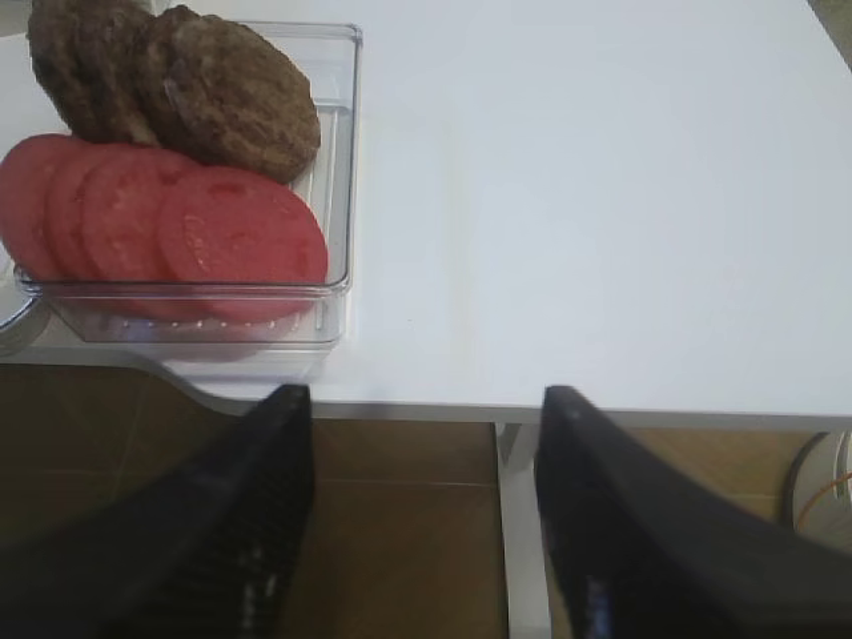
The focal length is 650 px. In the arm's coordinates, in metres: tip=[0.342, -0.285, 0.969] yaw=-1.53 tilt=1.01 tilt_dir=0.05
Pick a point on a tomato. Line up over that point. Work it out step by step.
Tomato: at (161, 218)
Spot straight below the gripper: (427, 602)
Gap right in the picture ~ -0.113 m
Gap up in the picture ~ 0.137 m
Picture right, in the arm's axes = (cos(yaw), sin(yaw)) = (cos(-1.53), sin(-1.53)) = (0.041, -0.999)
Picture up, in the arm's axes = (-sin(yaw), cos(yaw)) = (0.999, 0.041)
Move = gap right * picture right + gap up * picture up = -0.113 * (0.041, -0.999) + 0.137 * (0.999, 0.041) = (0.132, 0.119) m
New position = tip + move = (0.342, -0.285) + (0.132, 0.119) = (0.474, -0.166) m
Length of the move = sqrt(0.132**2 + 0.119**2) = 0.178 m
Lined up before moving (within 0.02 m)? 0.178 >= 0.02, so no
